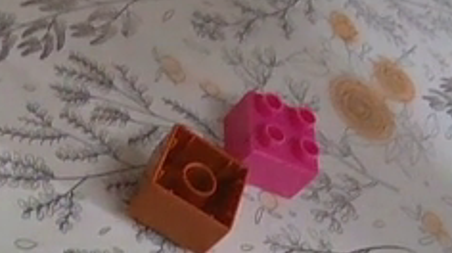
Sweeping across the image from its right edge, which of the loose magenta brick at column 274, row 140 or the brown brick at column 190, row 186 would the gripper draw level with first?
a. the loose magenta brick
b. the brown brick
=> a. the loose magenta brick
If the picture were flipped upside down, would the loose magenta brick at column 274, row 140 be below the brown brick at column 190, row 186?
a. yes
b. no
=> a. yes
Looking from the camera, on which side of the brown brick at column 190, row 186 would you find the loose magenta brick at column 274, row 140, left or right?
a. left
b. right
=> b. right
